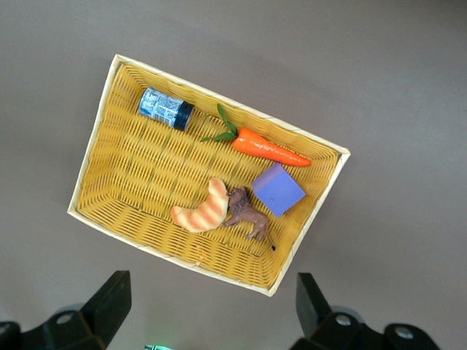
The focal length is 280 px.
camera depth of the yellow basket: 45.8cm.
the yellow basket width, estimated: 38.0cm.
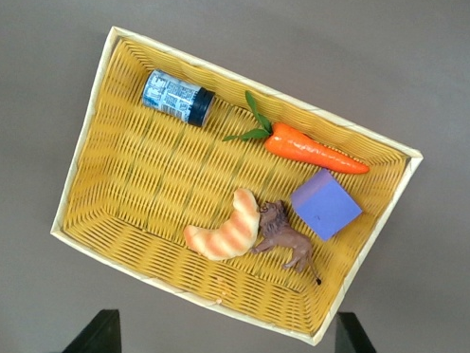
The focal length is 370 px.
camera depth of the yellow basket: 52.4cm.
